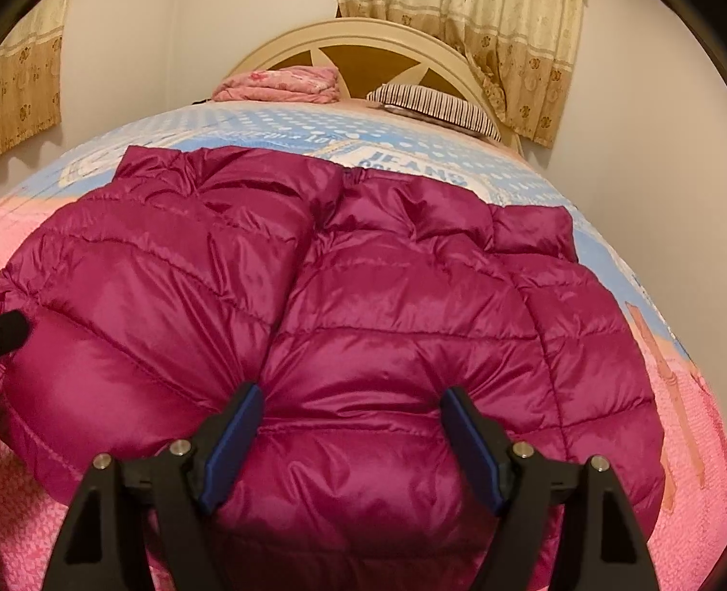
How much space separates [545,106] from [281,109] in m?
1.37

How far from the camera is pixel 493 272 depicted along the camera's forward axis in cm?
15.1

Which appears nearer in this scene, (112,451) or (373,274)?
(112,451)

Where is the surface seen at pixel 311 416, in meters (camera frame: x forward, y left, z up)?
(0.094, 0.018, -0.041)

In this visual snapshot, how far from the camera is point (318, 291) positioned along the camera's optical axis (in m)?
0.12

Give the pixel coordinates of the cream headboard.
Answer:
(358,43)

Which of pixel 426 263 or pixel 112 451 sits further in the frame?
pixel 426 263

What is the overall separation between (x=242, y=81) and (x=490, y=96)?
1.21 metres

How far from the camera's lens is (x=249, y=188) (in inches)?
6.11

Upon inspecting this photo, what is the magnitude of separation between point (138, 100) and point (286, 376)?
217.0 cm

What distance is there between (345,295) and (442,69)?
5.333 ft

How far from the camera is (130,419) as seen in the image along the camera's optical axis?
0.07m

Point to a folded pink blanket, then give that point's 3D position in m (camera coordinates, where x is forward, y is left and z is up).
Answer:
(281, 83), at (0.989, 0.331, 0.910)

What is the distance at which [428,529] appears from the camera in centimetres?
6.9

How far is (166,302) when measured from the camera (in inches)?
3.76

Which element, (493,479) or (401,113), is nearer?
(493,479)

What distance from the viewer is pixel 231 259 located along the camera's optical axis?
11.9 cm

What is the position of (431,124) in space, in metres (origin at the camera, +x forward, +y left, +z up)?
(1.076, -0.294, 0.722)

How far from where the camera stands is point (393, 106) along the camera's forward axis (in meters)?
1.10

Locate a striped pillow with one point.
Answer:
[435, 105]
